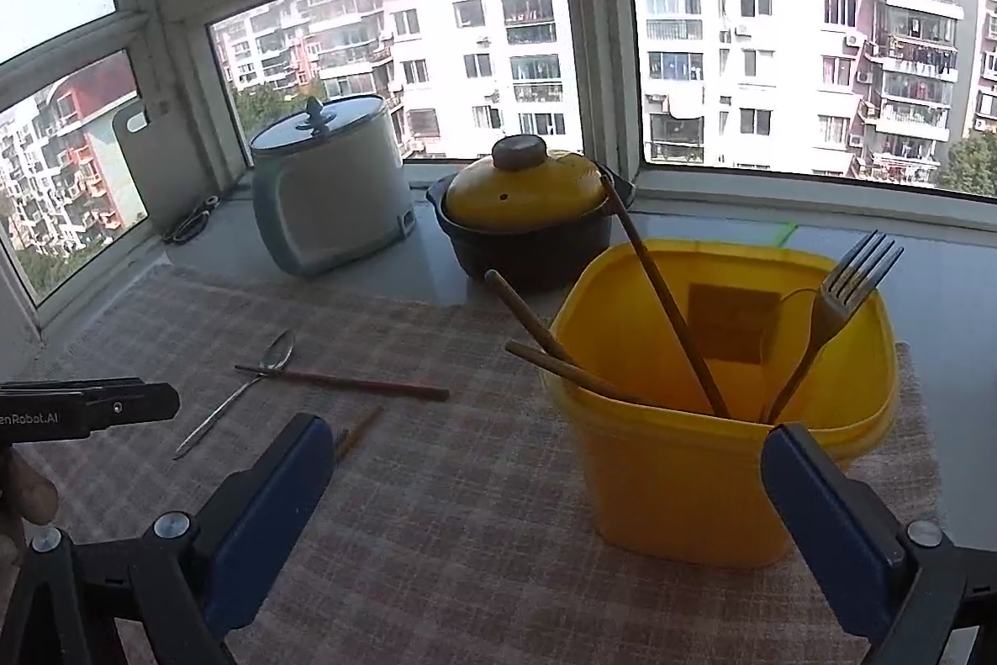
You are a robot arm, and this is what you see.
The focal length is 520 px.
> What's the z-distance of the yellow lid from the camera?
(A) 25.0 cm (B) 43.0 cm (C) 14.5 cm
B
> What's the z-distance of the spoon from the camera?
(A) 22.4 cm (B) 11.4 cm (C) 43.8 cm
C
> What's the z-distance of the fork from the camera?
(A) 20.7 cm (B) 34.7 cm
A
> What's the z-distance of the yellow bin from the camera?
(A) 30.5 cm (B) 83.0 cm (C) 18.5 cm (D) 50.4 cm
C
